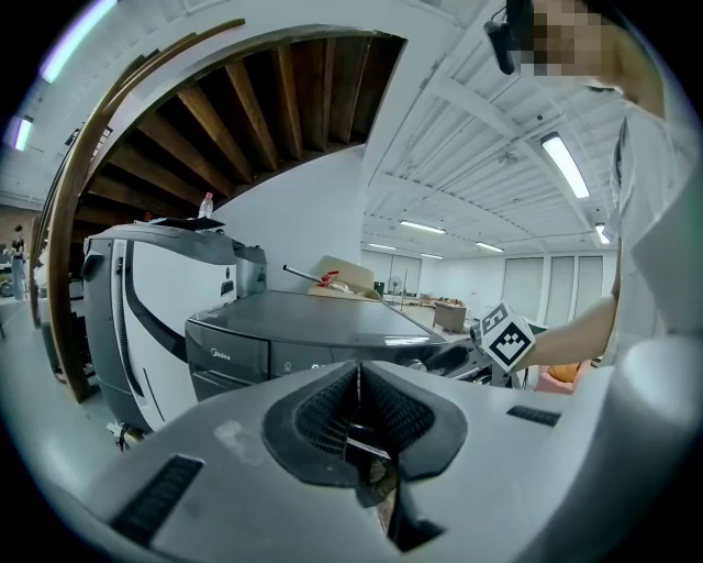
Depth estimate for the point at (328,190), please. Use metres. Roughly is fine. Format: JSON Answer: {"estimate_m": 1.59}
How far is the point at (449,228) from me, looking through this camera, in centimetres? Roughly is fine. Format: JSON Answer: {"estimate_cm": 371}
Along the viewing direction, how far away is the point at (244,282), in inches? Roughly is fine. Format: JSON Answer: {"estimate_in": 41}
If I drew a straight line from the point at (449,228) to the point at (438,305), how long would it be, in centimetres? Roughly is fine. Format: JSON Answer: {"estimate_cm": 205}
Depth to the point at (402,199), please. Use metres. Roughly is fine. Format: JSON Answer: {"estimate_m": 2.94}
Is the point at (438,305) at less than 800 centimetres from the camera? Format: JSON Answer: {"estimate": true}
